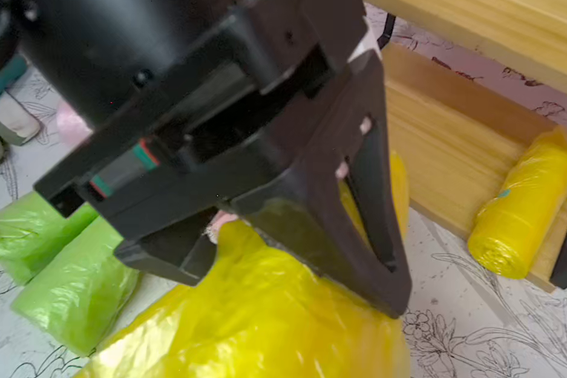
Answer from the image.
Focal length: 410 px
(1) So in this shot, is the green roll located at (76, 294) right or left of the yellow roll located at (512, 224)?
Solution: left
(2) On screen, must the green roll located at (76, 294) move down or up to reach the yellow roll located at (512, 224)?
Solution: up
